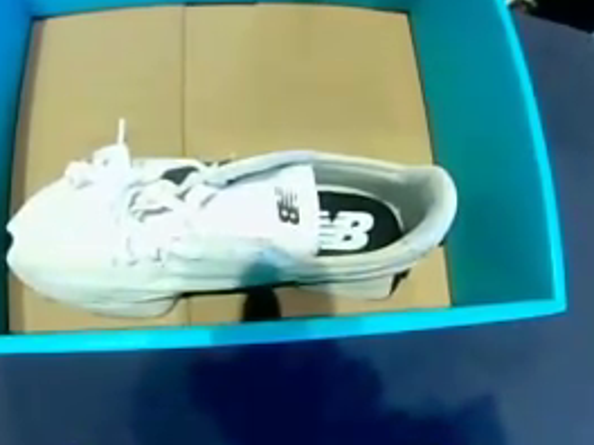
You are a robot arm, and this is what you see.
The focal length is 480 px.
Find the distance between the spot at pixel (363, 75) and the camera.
Roughly 16.0 inches.
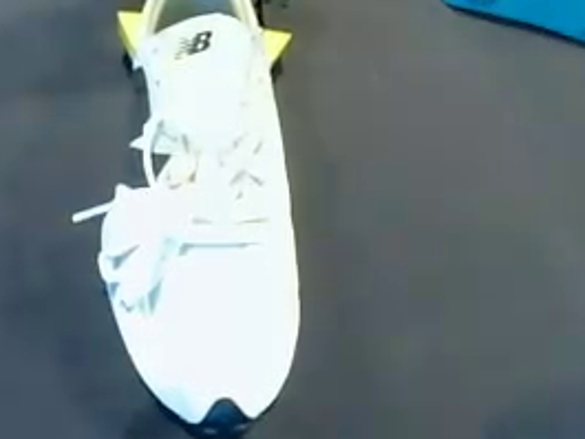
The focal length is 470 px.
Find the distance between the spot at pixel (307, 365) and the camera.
Roughly 10.4 inches.
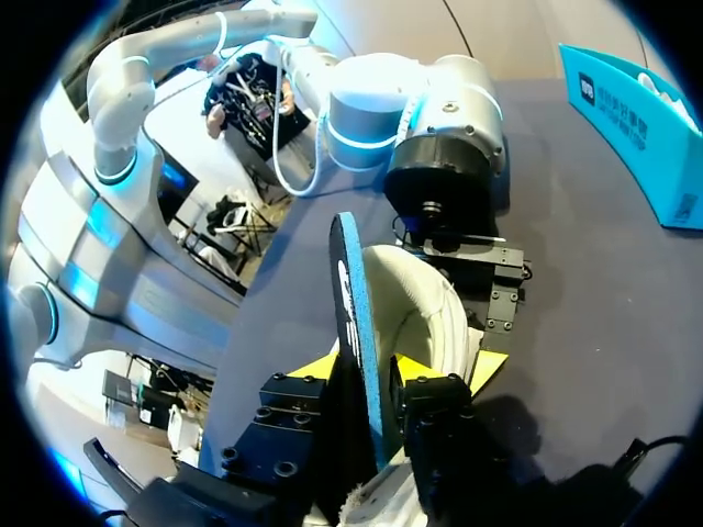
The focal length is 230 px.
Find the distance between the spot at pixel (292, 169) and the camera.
Roughly 46.1 inches.
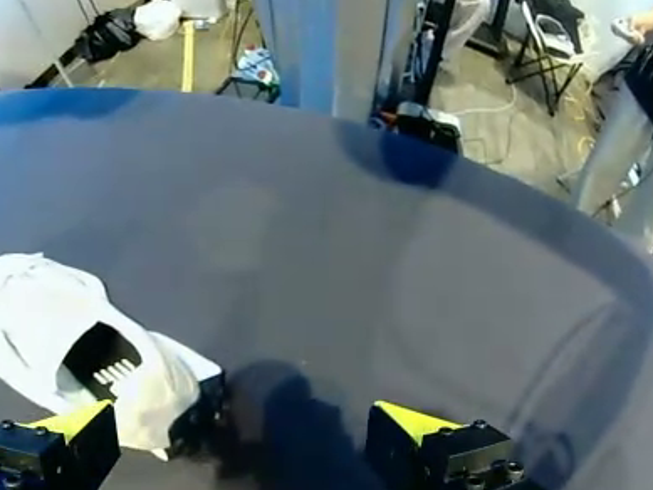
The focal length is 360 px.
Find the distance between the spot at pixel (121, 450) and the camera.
Roughly 9.3 inches.
